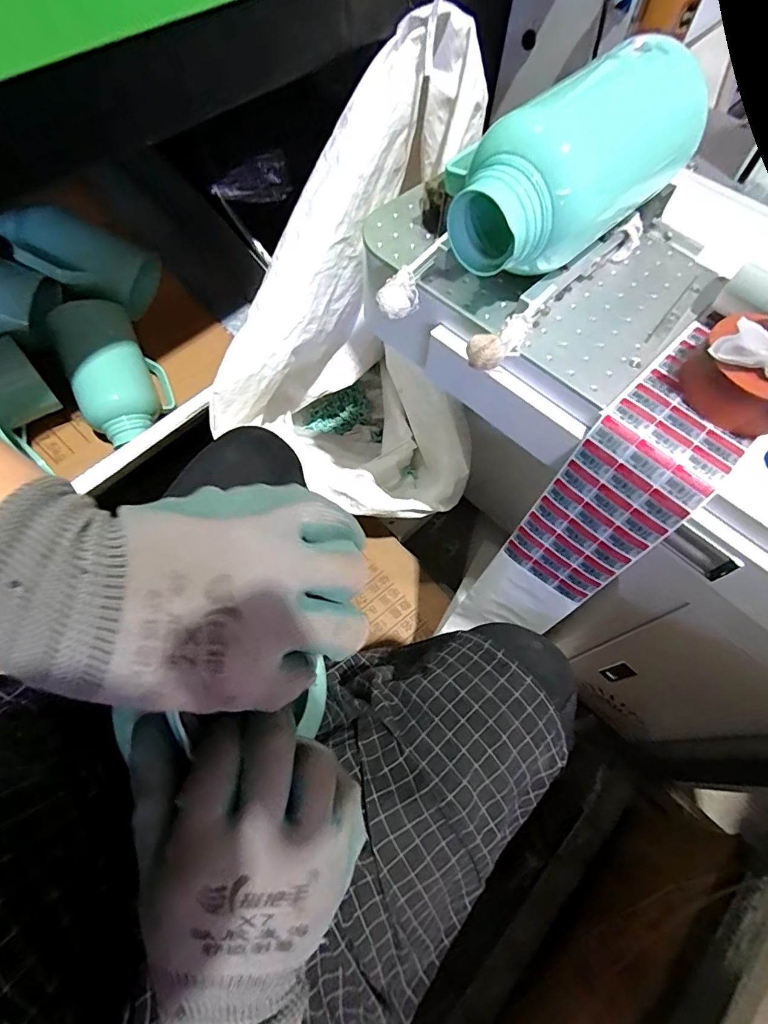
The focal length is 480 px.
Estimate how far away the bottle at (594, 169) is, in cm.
43.3
